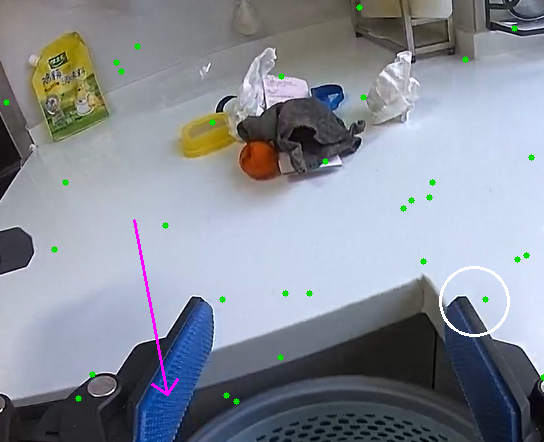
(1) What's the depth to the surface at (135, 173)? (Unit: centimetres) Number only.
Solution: 46.1
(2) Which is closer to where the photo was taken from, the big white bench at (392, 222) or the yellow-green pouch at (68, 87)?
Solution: big white bench
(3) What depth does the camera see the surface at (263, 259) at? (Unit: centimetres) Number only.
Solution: 28.8
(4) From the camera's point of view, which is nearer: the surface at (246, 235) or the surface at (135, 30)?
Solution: surface at (246, 235)
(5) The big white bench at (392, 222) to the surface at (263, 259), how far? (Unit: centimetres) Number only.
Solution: 9.6
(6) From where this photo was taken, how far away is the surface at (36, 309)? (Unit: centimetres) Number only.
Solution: 31.0
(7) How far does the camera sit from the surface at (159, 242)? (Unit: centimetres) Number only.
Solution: 33.8
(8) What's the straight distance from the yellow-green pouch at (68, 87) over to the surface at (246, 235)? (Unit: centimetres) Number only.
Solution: 55.6
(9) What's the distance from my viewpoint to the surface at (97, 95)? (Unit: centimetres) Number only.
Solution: 66.9
